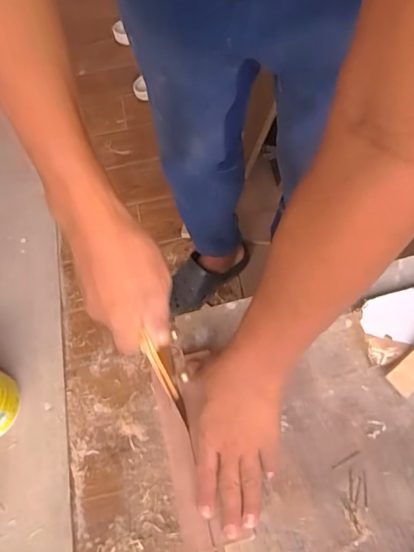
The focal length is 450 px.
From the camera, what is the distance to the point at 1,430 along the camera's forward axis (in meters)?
0.98

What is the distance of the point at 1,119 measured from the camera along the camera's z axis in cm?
155.8

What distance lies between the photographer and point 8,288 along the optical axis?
3.969 feet

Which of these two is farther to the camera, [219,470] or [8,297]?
[8,297]

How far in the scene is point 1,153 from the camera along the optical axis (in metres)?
1.52

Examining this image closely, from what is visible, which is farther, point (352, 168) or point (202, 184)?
point (202, 184)

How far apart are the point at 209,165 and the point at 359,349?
408mm

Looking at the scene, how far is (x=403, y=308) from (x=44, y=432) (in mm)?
812

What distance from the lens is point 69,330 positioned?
44.42 inches

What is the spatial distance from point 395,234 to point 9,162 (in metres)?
1.50

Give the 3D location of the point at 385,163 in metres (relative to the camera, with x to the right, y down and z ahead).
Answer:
(0.088, -0.055, 0.218)

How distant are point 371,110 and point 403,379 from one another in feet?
1.26

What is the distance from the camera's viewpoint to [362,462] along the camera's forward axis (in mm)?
491

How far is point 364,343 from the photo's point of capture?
0.55 metres

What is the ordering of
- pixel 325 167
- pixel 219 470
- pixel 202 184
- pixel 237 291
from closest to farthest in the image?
pixel 325 167 → pixel 219 470 → pixel 202 184 → pixel 237 291

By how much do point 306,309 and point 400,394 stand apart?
286mm

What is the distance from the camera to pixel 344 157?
0.24 meters

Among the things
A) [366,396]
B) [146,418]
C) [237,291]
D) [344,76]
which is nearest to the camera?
[344,76]

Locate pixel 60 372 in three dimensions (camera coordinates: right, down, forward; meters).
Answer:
(-0.344, 0.228, 1.076)

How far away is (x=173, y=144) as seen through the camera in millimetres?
745

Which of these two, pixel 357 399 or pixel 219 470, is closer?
pixel 219 470

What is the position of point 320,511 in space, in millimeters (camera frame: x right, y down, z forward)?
(123, 253, 472)

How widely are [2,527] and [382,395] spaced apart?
0.83 meters
